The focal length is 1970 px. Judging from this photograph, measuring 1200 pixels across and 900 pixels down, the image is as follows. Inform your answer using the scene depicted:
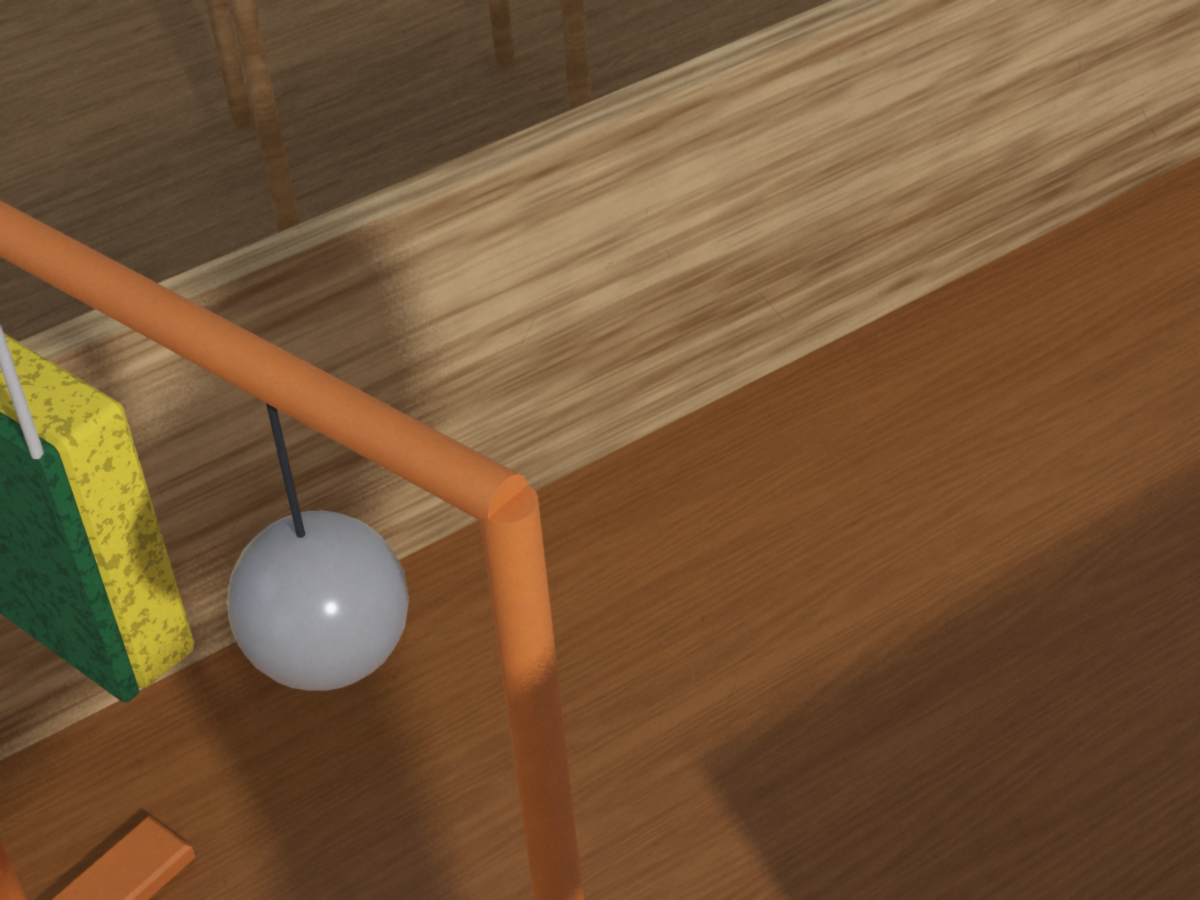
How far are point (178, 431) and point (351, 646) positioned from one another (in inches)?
18.91

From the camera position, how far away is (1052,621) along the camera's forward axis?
3.227 feet

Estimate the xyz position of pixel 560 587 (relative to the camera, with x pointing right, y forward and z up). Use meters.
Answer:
(-0.021, 1.022, -0.071)

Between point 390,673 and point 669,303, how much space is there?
0.814ft

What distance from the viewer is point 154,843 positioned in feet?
2.956

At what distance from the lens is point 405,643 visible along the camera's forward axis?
0.999 meters

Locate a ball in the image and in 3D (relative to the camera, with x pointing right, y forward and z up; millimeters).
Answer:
(317, 601), at (-64, 448, -35)

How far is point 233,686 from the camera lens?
98.5 centimetres

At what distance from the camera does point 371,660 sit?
1.509ft

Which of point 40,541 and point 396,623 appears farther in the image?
point 40,541

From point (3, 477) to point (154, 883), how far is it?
0.382 meters

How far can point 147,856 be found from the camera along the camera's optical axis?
89.6 centimetres

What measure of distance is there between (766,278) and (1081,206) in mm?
254

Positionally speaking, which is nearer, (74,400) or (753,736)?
(74,400)

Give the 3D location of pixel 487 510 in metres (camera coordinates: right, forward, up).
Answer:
(-0.022, 0.383, -0.012)

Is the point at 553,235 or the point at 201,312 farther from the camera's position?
the point at 553,235

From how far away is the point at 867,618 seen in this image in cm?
99.3

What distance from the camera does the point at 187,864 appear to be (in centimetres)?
90.3
